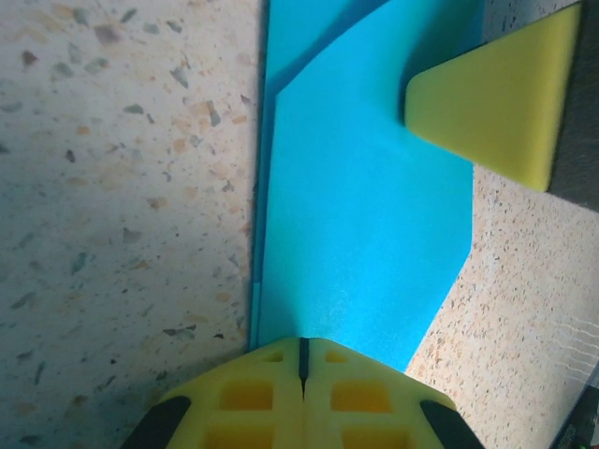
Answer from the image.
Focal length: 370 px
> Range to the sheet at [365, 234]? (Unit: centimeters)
approximately 10.0 centimeters
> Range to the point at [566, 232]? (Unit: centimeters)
approximately 24.3 centimeters
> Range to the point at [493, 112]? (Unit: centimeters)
approximately 8.0 centimeters
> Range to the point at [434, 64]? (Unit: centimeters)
approximately 10.8 centimeters
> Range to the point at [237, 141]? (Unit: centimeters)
approximately 7.5 centimeters
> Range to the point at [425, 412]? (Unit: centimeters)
approximately 5.9 centimeters
